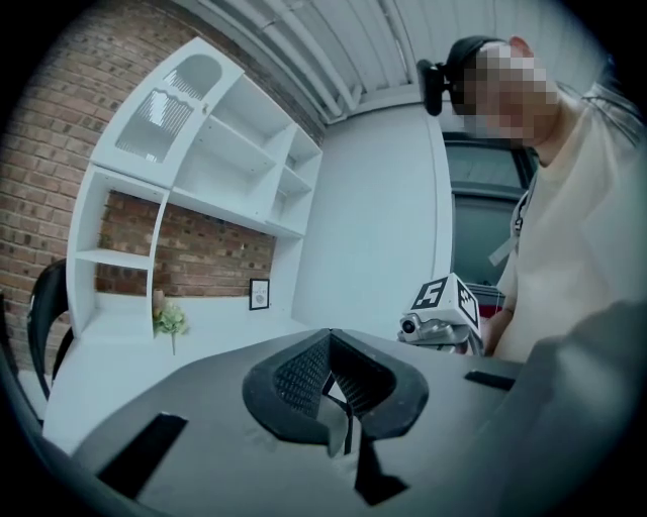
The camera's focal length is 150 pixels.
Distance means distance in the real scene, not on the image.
Point (449, 194) and point (447, 135) are 94.1 cm apart.
The distance from the camera to point (313, 125) comes out to 124.1 cm.
Point (341, 192) sits 115.2 cm from the camera.
The distance between the lens and point (194, 201) is 42.9 cm.
